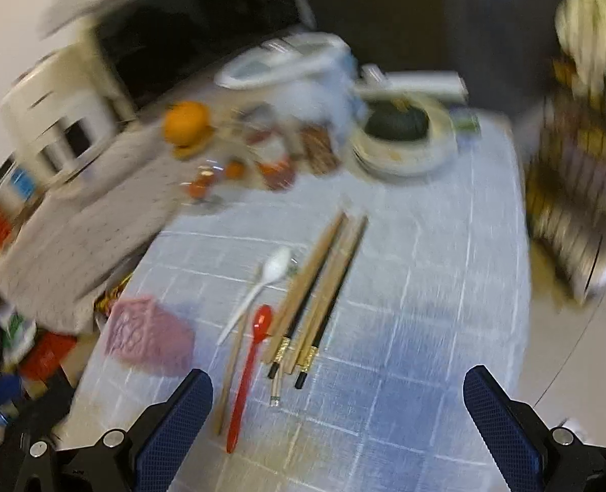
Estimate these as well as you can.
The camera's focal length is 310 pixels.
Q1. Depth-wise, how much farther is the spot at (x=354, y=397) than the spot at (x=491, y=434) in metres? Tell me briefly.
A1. Depth difference is 0.227 m.

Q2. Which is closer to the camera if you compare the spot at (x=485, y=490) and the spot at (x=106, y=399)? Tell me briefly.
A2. Looks like the spot at (x=485, y=490).

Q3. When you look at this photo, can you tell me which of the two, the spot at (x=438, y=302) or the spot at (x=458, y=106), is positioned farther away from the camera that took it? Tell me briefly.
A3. I'd go with the spot at (x=458, y=106).

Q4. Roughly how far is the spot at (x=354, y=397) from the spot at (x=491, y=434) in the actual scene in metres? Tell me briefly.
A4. About 0.248 m, straight-line.

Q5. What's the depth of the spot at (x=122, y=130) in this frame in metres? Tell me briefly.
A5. Approximately 0.629 m.

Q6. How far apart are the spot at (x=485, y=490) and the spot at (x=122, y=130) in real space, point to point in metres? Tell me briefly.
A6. I'd say 0.915 m.

